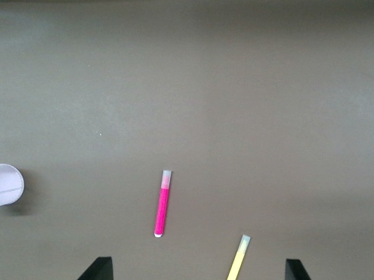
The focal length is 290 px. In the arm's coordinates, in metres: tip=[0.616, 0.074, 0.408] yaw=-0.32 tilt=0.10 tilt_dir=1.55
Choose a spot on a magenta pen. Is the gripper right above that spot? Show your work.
Magenta pen: pixel (162, 203)
Spot straight below the gripper: (220, 185)
Offset right in the image ~ -0.115 m
Offset up in the image ~ -0.033 m
Image right, in the arm's axes = (cos(yaw), sin(yaw)) = (cos(-0.32), sin(-0.32)) = (0.949, -0.315)
Image up, in the arm's axes = (-sin(yaw), cos(yaw)) = (0.315, 0.949)
Move = offset right * image right + offset up * image up = -0.115 * (0.949, -0.315) + (-0.033) * (0.315, 0.949) = (-0.120, 0.005) m
Goal = tip + move = (0.616, 0.074) + (-0.120, 0.005) = (0.496, 0.079) m
Length of the move = sqrt((-0.120)**2 + 0.005**2) = 0.120 m
Lined up (within 0.02 m)? 0.120 >= 0.02, so no
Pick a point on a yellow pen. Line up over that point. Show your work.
Yellow pen: pixel (236, 267)
Spot straight below the gripper: (220, 185)
Offset right in the image ~ 0.029 m
Offset up in the image ~ -0.163 m
Image right, in the arm's axes = (cos(yaw), sin(yaw)) = (cos(-0.32), sin(-0.32)) = (0.949, -0.315)
Image up, in the arm's axes = (-sin(yaw), cos(yaw)) = (0.315, 0.949)
Move = offset right * image right + offset up * image up = 0.029 * (0.949, -0.315) + (-0.163) * (0.315, 0.949) = (-0.024, -0.164) m
Goal = tip + move = (0.616, 0.074) + (-0.024, -0.164) = (0.592, -0.090) m
Length of the move = sqrt((-0.024)**2 + (-0.164)**2) = 0.166 m
Lined up before the move (within 0.02 m)? 0.166 >= 0.02, so no
